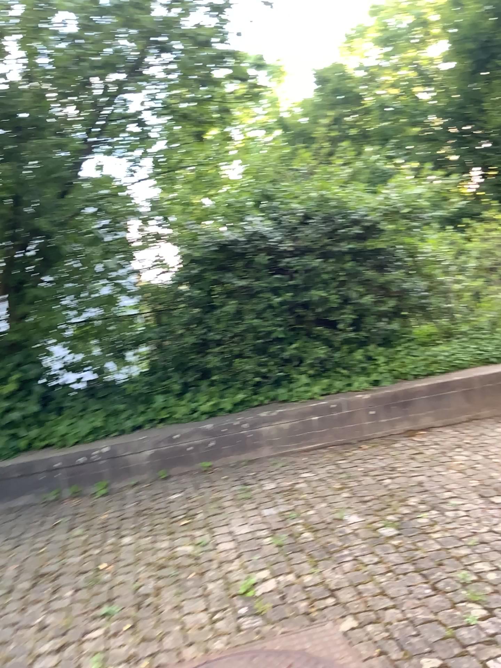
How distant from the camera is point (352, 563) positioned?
2.59 m

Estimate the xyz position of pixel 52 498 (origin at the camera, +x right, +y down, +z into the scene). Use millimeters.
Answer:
(-1422, 1239, 4004)

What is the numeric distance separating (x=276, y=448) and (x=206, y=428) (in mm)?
590

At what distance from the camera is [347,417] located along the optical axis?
4.68 meters

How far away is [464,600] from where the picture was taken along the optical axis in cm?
218

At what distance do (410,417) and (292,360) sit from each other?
1094 mm

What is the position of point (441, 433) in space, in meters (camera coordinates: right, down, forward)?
(1.51, 0.84, 4.37)

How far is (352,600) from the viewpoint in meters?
2.30

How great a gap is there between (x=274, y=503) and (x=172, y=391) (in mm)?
1623

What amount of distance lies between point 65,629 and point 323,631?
112 centimetres

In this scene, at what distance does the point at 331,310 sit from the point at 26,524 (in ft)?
9.42

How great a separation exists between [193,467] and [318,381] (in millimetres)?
1356

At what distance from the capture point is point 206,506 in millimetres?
3580

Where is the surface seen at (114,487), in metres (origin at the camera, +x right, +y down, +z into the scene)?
(-1.00, 1.20, 4.12)

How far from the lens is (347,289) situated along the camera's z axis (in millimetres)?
4852

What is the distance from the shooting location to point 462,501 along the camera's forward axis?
3.10m

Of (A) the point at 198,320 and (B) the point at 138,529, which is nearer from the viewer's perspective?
(B) the point at 138,529

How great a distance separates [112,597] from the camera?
2.61 meters

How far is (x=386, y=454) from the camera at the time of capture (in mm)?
4145
